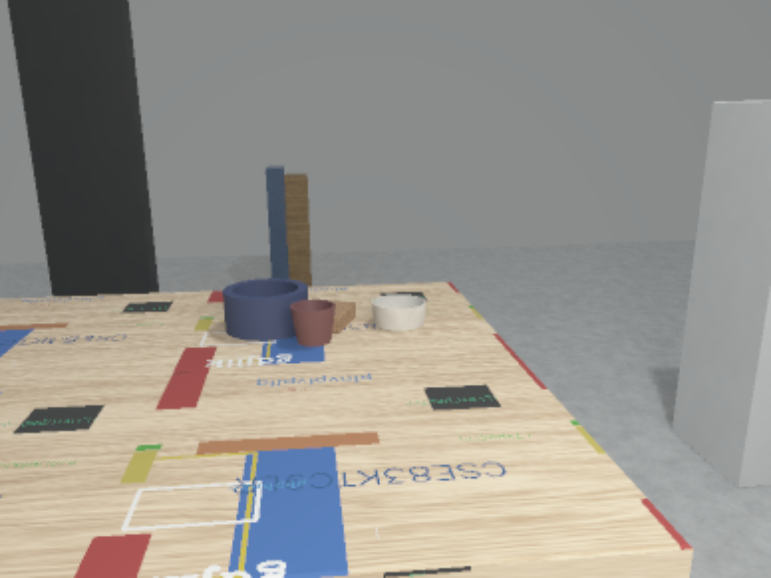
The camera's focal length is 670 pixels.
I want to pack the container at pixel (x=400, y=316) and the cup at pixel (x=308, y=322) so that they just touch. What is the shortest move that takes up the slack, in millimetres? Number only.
60
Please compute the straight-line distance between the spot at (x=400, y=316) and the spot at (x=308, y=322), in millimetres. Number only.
114
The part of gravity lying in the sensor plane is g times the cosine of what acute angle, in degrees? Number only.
15
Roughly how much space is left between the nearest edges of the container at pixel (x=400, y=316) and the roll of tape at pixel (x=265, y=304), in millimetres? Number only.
75
